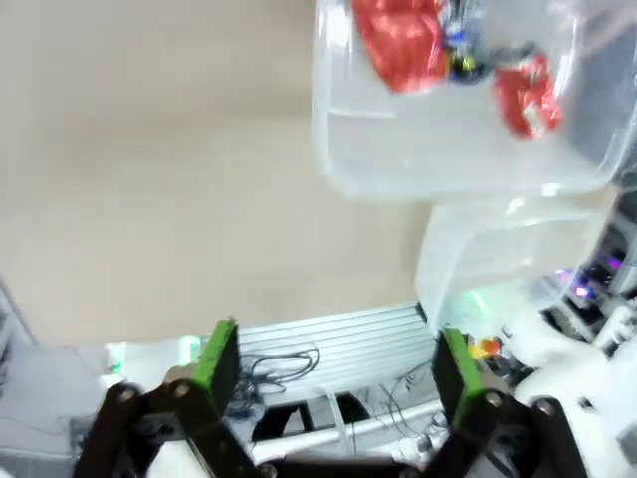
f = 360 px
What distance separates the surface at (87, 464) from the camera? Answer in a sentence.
The surface at (87, 464) is at a depth of 6.3 centimeters.
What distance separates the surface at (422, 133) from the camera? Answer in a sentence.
The surface at (422, 133) is at a depth of 42.1 centimeters.
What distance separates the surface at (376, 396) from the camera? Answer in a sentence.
The surface at (376, 396) is at a depth of 102.1 centimeters.
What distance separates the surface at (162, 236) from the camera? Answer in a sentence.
The surface at (162, 236) is at a depth of 42.3 centimeters.
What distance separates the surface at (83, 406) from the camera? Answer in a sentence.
The surface at (83, 406) is at a depth of 186.5 centimeters.
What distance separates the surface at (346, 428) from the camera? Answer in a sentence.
The surface at (346, 428) is at a depth of 92.9 centimeters.
